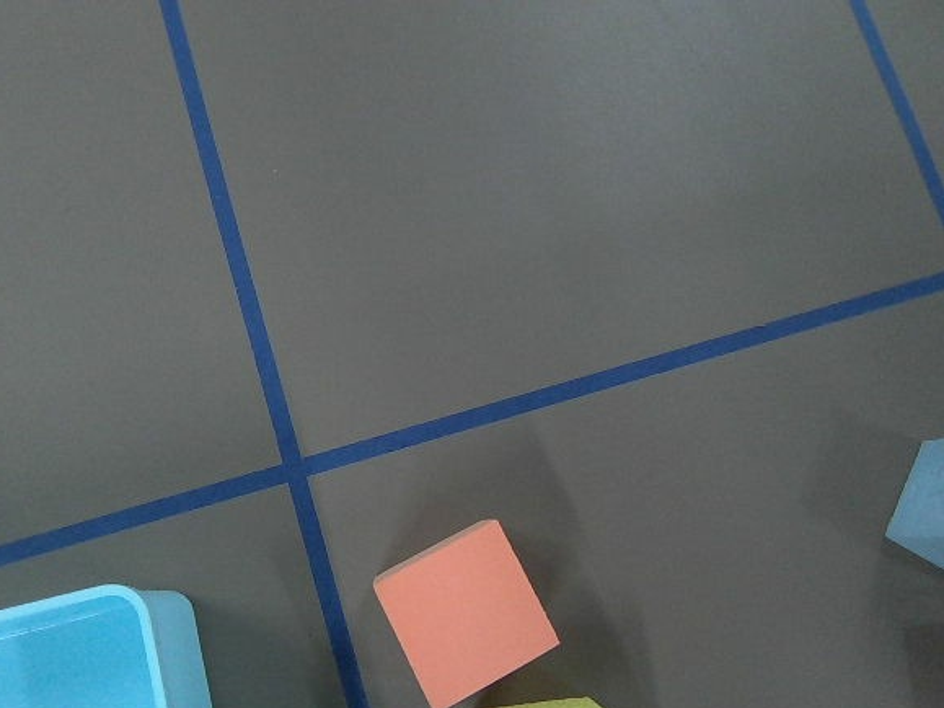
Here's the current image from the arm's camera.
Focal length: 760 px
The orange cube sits 33cm from the camera.
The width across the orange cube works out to 6cm.
